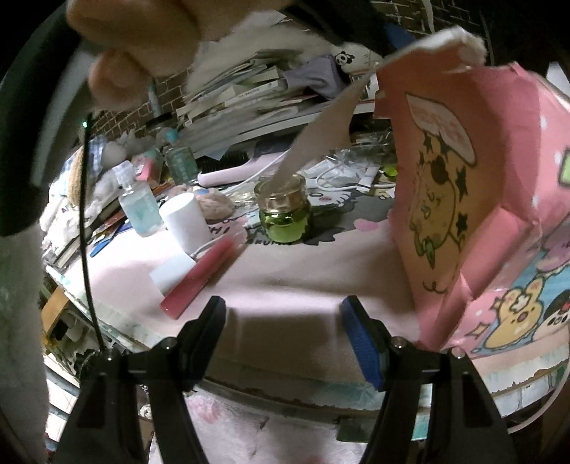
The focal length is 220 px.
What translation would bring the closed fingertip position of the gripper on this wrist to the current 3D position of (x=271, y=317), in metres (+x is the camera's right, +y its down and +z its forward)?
(-0.009, 0.012, 0.006)

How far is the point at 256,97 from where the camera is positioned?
32.5 cm

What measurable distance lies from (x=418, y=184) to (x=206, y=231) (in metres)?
0.19

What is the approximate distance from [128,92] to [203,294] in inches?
41.77

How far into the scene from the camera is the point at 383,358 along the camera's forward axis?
0.07 meters

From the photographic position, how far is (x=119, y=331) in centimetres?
14.1

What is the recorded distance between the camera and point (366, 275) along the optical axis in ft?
0.48

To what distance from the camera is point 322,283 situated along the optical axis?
0.490ft

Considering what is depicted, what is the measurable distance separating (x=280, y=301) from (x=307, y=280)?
0.03 metres

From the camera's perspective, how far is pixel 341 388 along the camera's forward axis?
0.09 meters

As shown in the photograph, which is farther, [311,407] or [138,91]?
[138,91]

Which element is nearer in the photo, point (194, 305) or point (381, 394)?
point (381, 394)

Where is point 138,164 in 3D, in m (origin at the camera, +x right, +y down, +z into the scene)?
(-0.305, -0.161, 0.358)

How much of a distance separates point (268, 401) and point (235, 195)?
0.25m

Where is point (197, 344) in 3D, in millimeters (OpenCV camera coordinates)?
(-35, 41, 76)

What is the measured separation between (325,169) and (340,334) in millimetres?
226

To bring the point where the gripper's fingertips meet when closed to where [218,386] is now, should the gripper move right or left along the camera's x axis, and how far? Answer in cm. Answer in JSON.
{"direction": "left", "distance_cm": 4.0}

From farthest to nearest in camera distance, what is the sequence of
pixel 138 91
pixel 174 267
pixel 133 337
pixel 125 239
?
pixel 138 91 > pixel 125 239 > pixel 174 267 > pixel 133 337

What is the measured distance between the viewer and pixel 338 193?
244 mm

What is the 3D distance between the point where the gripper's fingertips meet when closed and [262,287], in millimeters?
33

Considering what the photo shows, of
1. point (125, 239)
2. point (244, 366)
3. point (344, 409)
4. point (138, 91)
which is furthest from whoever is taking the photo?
point (138, 91)

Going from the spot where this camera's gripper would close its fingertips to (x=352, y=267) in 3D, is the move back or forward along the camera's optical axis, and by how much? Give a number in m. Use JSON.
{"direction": "forward", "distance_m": 0.025}

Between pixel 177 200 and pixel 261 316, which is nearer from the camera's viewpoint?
pixel 261 316

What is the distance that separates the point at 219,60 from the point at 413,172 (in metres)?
0.50

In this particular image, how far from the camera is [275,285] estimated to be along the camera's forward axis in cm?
15.6

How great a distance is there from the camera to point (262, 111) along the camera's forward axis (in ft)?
1.04

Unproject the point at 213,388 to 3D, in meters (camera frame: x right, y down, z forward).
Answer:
(-0.042, 0.088, 0.104)
